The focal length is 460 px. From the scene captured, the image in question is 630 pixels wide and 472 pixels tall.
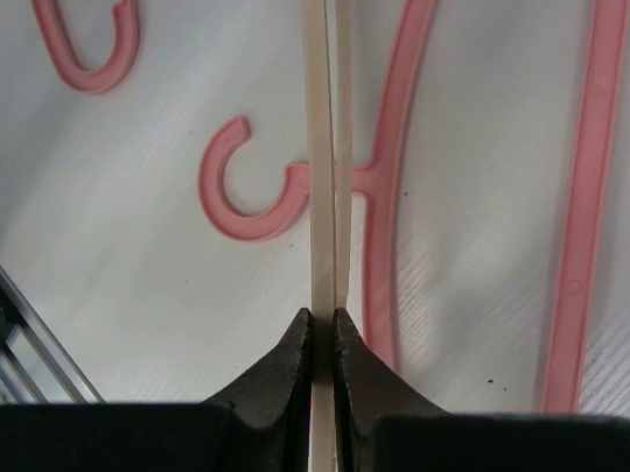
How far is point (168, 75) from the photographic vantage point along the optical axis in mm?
315

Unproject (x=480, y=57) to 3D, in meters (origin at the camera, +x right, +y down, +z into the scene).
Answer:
(0.085, -0.091, 0.233)

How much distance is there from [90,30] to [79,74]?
0.106ft

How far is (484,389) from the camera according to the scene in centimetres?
22.5

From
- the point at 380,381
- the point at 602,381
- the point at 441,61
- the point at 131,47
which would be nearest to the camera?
the point at 380,381

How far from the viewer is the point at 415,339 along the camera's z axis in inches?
9.45

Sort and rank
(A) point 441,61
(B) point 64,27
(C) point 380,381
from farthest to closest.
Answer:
1. (B) point 64,27
2. (A) point 441,61
3. (C) point 380,381

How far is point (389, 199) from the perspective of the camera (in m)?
0.248

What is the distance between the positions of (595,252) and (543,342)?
0.049 metres

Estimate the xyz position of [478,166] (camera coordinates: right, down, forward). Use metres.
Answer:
(0.084, -0.036, 0.231)

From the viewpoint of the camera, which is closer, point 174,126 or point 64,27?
point 174,126

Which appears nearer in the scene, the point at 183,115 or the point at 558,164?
the point at 558,164

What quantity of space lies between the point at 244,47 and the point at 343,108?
82 millimetres

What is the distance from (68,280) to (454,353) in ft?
0.933

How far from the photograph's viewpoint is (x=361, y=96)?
25.8cm

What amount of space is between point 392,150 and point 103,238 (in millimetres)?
218

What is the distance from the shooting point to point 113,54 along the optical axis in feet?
1.091

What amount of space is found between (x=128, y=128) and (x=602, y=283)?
12.10 inches

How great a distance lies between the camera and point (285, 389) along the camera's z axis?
83mm

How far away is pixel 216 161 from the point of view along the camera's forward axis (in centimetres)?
29.5

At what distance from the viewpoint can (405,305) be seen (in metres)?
0.243

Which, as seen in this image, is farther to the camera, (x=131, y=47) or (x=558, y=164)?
(x=131, y=47)

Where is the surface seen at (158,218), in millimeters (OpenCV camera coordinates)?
(-106, -12, 315)
